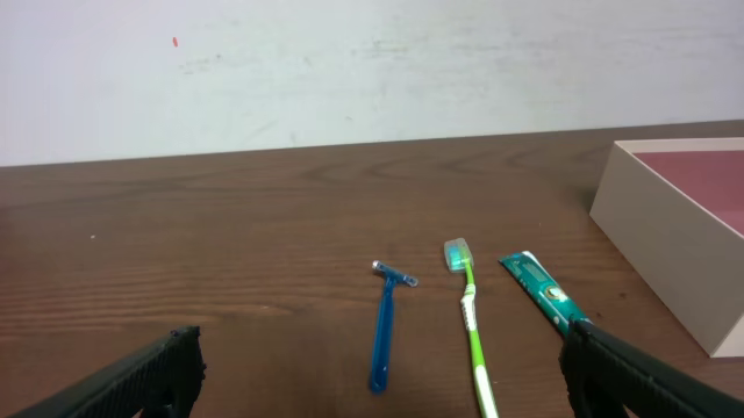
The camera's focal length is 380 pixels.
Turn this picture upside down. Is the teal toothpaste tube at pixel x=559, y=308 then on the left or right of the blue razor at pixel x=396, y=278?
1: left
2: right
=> 1: left
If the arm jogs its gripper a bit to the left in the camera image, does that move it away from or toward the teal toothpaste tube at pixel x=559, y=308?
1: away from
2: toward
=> 1: away from
